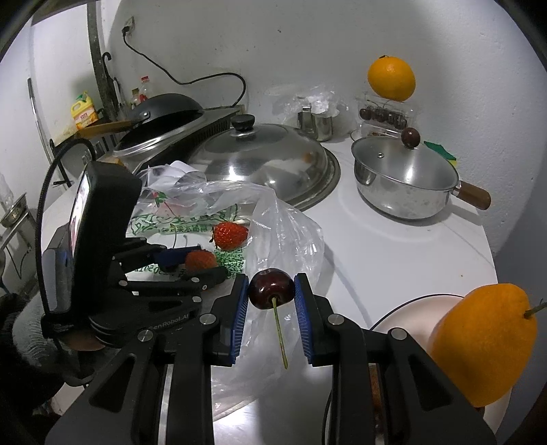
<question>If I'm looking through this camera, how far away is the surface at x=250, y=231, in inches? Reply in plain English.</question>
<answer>The camera sees the surface at x=250, y=231 at a depth of 7.4 in.</answer>
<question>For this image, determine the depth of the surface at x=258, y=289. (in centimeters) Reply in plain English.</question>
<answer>In camera coordinates, the surface at x=258, y=289 has a depth of 11.2 cm.</answer>
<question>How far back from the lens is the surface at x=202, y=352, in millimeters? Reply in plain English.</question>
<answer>From the viewpoint of this photo, the surface at x=202, y=352 is 60 mm away.</answer>
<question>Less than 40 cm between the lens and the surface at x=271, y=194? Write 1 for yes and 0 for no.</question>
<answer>1</answer>
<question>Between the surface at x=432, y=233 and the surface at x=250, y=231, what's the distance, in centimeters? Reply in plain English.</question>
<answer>The distance separating the surface at x=432, y=233 and the surface at x=250, y=231 is roughly 23.8 cm.</answer>
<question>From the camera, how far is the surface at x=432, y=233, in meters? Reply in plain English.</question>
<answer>The camera is separated from the surface at x=432, y=233 by 0.221 m.</answer>
